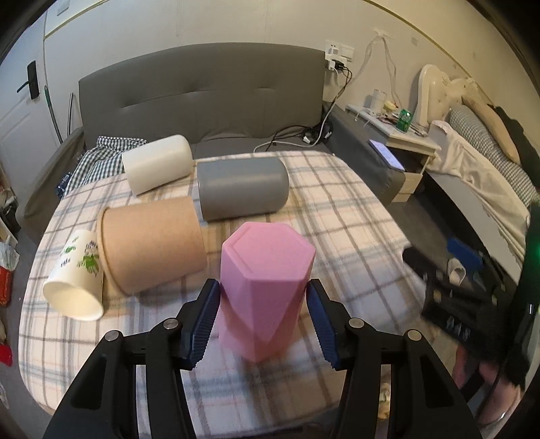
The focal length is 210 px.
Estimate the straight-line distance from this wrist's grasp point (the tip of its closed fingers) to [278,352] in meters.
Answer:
0.075

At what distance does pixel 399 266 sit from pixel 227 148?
750 mm

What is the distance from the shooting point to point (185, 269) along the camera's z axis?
0.168m

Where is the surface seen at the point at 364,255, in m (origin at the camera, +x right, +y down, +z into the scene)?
(0.124, 0.030, 0.230)

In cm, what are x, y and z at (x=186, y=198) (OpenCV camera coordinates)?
(-6.6, -2.8, 17.2)

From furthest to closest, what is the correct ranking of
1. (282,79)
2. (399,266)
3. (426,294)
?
(282,79) > (399,266) > (426,294)

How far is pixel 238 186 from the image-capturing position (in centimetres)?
21.3

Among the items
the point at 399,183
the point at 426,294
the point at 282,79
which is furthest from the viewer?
the point at 282,79

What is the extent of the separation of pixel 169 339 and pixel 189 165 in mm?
269

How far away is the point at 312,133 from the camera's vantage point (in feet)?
2.809

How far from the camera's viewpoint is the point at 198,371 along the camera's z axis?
0.456 ft

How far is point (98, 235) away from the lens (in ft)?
0.408

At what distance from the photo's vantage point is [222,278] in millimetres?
117

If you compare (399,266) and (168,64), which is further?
(168,64)

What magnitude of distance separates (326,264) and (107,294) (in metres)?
0.245

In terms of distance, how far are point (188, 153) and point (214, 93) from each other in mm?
629

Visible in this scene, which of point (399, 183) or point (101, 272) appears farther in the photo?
point (399, 183)

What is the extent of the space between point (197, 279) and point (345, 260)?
0.163 metres

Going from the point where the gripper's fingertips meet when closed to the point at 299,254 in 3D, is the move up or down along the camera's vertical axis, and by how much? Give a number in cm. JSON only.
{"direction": "up", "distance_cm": 2.1}

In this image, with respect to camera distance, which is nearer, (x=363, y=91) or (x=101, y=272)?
(x=101, y=272)

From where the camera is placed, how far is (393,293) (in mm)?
196

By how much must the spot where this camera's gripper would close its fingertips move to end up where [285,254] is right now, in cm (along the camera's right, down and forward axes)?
(1.3, -2.2, -1.6)

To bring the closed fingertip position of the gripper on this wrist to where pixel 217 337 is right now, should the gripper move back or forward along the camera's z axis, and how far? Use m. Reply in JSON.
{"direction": "forward", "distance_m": 0.031}

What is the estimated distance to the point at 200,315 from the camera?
0.083 meters

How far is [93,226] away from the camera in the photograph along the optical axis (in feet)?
0.753

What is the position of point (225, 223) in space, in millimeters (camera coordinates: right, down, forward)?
(-45, -10, 250)

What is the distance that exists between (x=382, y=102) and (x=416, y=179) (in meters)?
0.499
